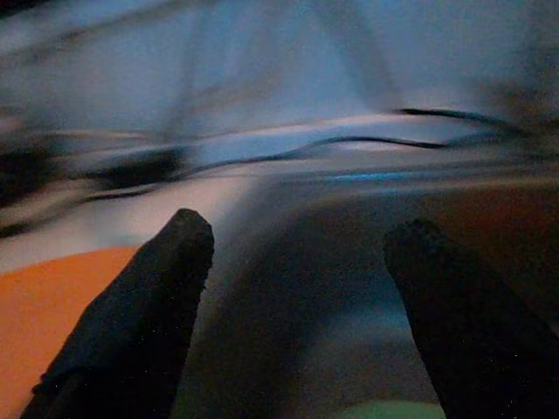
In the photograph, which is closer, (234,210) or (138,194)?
(234,210)

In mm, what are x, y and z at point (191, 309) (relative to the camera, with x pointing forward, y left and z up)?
(82, 21, -25)

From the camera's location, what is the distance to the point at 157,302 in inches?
2.54

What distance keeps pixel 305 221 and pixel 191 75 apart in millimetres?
228

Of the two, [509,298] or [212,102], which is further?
[212,102]

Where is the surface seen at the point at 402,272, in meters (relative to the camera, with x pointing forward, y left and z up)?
(0.095, -0.033, -0.019)

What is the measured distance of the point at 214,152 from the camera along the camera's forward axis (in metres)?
0.466

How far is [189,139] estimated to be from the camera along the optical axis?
1.547 feet

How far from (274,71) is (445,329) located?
0.366 m

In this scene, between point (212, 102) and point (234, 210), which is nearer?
point (234, 210)

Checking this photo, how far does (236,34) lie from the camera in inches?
14.82

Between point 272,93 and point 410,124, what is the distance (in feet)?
0.525

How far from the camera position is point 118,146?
51.8 centimetres

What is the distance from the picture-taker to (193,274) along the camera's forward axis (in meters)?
0.084

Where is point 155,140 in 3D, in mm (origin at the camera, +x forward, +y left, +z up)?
(487, 174, 90)

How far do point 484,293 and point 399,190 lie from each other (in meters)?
0.274

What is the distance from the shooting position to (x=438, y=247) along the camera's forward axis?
0.081 m

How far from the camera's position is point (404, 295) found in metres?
0.095

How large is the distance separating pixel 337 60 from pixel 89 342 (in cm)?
36.5

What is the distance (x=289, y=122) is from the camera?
1.402ft

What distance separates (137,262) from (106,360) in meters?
0.025

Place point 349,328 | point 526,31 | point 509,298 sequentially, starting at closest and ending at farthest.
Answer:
point 509,298, point 526,31, point 349,328

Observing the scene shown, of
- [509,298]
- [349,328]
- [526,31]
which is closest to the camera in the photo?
[509,298]
